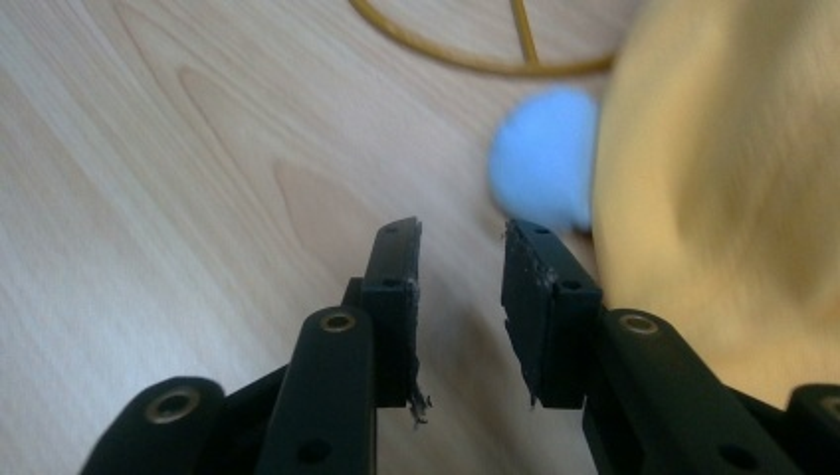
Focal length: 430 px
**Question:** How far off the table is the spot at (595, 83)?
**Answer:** 0.0 in.

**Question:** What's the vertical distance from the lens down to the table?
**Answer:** 4.7 in.

